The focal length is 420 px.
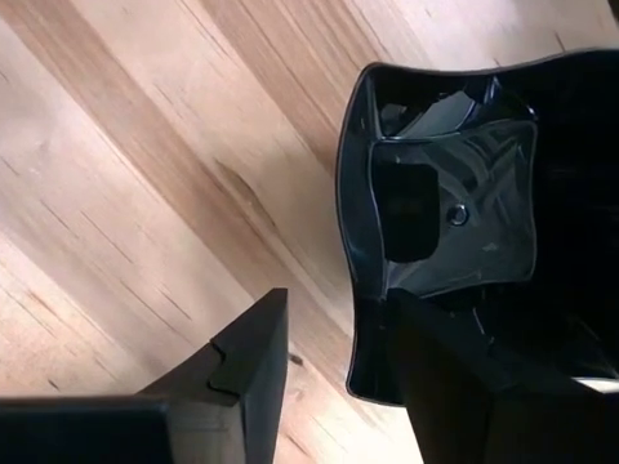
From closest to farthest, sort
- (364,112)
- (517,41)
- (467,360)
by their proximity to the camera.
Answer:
(467,360)
(364,112)
(517,41)

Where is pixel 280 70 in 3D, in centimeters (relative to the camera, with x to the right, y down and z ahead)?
(-0.8, -4.6, 11.8)

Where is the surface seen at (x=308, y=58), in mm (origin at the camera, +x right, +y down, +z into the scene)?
(0, -49, 118)

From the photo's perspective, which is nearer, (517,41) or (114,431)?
(114,431)

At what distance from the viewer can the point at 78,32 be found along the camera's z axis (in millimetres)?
108

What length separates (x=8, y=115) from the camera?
4.40 inches

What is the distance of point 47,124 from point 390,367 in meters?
0.113

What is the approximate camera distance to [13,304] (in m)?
0.127

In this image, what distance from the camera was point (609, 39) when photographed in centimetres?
12.7

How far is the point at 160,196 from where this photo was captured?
0.405 ft

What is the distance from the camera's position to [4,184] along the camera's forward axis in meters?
0.117

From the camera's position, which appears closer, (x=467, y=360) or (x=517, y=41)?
(x=467, y=360)

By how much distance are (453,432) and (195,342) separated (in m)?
0.091

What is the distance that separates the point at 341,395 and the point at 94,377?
0.084 metres

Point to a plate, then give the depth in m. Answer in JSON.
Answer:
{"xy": [513, 212], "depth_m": 0.127}

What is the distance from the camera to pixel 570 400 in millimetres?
44

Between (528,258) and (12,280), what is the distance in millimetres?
159

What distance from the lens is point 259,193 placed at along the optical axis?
0.127 m
